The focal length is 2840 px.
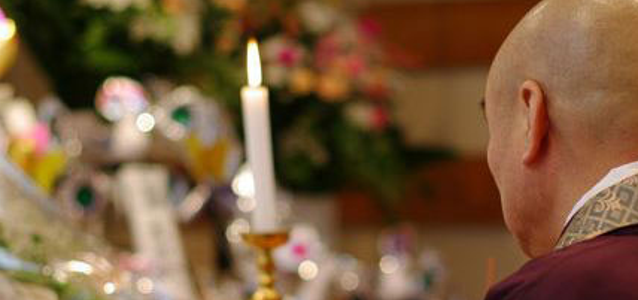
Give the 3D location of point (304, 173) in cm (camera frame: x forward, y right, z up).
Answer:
(622, -3, -5)

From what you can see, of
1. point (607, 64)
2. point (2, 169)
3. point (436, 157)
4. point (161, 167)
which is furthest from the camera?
point (436, 157)

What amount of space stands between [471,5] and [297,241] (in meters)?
2.90

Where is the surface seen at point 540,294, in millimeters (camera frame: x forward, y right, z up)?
(2125, 166, -108)

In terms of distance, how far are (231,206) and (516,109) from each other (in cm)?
312

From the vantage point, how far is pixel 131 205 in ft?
15.5

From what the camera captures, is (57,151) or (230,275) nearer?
(57,151)

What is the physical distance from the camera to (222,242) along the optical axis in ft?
18.9

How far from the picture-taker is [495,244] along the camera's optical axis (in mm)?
7962

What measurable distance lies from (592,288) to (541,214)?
13.4 inches

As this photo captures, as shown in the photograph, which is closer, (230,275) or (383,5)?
(230,275)

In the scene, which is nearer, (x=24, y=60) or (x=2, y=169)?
(x=2, y=169)

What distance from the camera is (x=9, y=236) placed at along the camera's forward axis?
10.9 ft

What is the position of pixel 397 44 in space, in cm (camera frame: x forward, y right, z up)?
(820, 23, 31)

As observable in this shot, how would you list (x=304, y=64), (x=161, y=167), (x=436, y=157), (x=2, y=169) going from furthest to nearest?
(x=436, y=157) → (x=304, y=64) → (x=161, y=167) → (x=2, y=169)

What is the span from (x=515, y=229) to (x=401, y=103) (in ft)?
18.7

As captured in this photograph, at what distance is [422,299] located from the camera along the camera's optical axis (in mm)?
6046

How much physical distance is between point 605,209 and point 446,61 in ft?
19.2

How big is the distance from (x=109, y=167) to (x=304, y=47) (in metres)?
1.18

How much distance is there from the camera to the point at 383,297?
594cm

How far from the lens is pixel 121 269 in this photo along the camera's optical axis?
3944 millimetres

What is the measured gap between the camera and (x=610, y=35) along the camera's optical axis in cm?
232

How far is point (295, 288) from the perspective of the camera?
520cm
